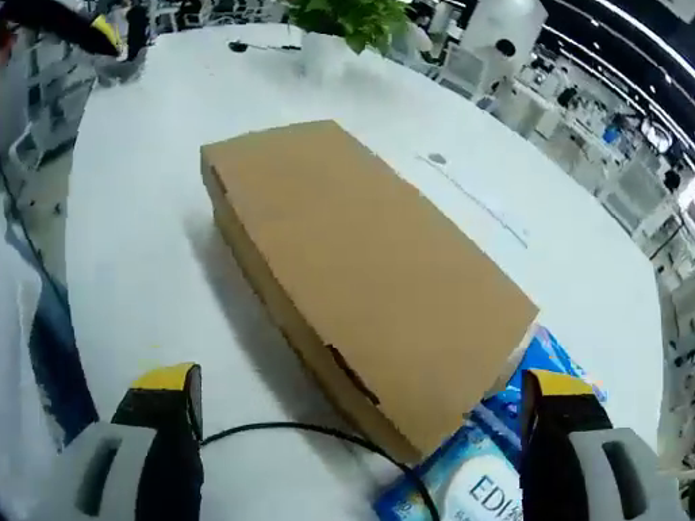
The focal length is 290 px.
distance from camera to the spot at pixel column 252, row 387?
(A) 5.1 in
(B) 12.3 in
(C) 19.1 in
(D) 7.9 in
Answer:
D
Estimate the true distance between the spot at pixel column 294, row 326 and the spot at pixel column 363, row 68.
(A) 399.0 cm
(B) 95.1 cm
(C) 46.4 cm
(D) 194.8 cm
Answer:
B
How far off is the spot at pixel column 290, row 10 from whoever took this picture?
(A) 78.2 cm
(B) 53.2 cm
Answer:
B
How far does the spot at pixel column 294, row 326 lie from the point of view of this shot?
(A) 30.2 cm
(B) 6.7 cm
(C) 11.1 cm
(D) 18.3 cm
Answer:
D
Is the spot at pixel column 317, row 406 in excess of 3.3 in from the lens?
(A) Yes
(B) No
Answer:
A
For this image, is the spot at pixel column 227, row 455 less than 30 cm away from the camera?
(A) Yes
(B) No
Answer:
A
